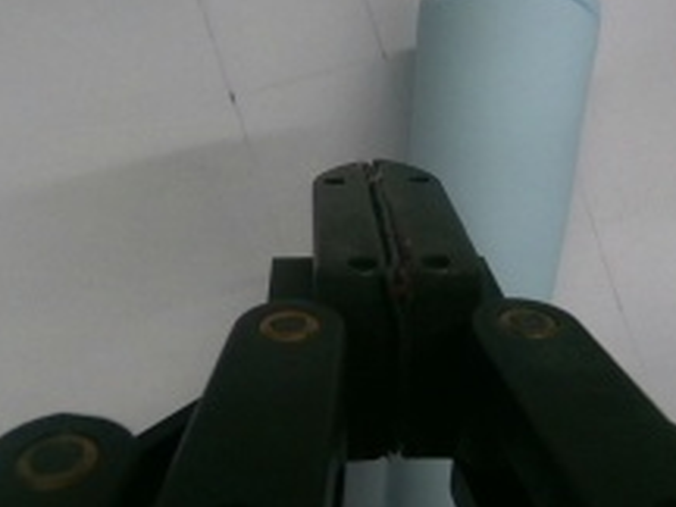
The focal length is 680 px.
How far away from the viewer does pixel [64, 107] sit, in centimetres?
about 12.5 cm
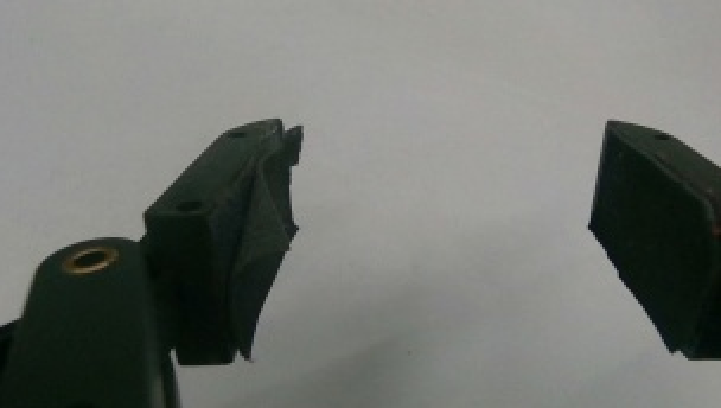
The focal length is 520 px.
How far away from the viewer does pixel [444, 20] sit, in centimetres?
about 22.0 cm
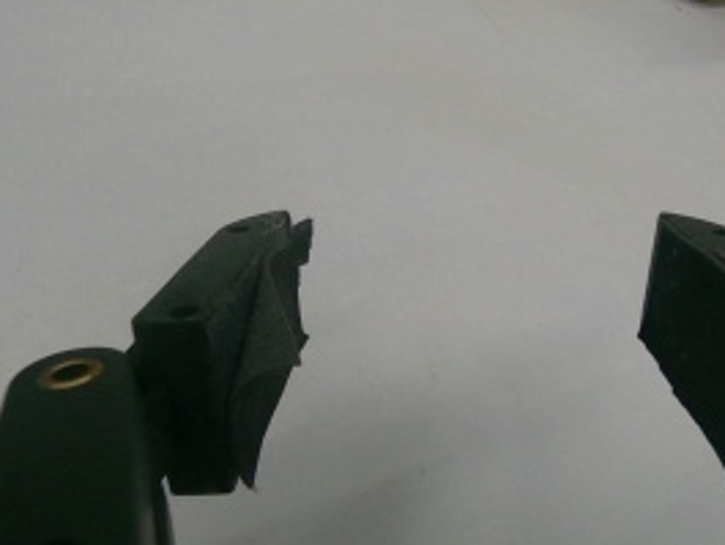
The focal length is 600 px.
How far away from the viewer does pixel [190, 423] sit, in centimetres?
about 8.1 cm
